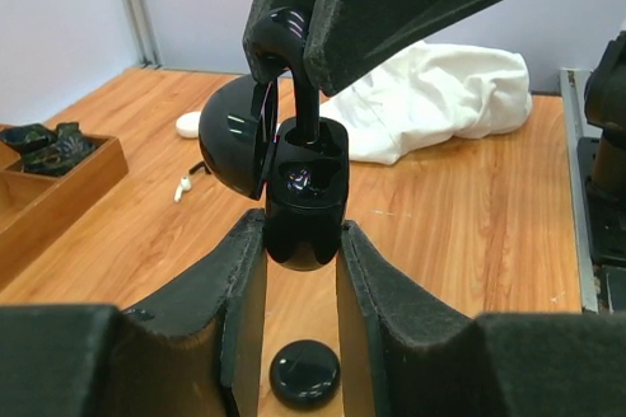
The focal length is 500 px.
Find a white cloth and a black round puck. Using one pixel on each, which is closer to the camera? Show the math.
White cloth: at (433, 94), depth ≈ 57.2 cm
Black round puck: at (306, 369), depth ≈ 32.8 cm
Compare the depths: 32.8 < 57.2
Answer: black round puck
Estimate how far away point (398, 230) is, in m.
0.47
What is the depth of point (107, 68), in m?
0.90
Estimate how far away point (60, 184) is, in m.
0.50
